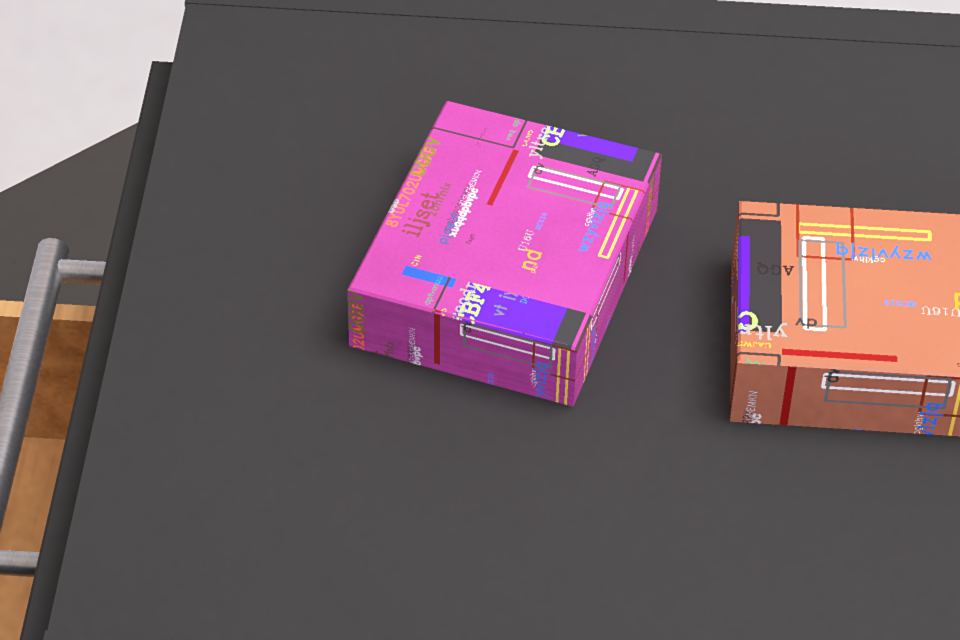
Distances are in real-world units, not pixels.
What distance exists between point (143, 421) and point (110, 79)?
168.5 cm

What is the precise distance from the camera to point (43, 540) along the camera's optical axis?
0.764m

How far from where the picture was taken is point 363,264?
0.778 metres

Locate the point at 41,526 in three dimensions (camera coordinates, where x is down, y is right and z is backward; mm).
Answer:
(81, -171, -1018)

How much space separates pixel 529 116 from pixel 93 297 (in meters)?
0.467

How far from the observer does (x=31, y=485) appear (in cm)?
103.1

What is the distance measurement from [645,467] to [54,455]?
1.167 feet

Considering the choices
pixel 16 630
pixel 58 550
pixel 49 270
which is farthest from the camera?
pixel 16 630

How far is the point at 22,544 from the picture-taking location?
1012 mm

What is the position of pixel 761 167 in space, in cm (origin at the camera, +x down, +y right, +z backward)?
(-4.9, 9.1, -84.6)

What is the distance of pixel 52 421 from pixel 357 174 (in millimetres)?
253

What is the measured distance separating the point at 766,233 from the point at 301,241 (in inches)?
5.77

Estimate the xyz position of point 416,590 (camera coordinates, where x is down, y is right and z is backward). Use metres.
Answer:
(0.076, -0.018, -0.730)

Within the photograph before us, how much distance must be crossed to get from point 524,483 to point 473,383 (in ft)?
0.134

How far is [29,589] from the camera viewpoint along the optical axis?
0.997m

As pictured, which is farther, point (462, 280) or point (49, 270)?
point (49, 270)

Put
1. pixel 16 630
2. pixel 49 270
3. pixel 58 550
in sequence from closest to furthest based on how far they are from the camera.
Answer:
pixel 58 550 → pixel 49 270 → pixel 16 630

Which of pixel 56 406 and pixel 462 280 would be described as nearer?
pixel 462 280

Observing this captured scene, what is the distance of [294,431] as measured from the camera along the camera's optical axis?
0.768m

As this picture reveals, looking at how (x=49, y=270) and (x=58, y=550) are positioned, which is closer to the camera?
(x=58, y=550)

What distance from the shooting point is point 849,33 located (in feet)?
2.921

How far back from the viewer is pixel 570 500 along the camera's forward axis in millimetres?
752

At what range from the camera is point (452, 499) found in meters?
0.752
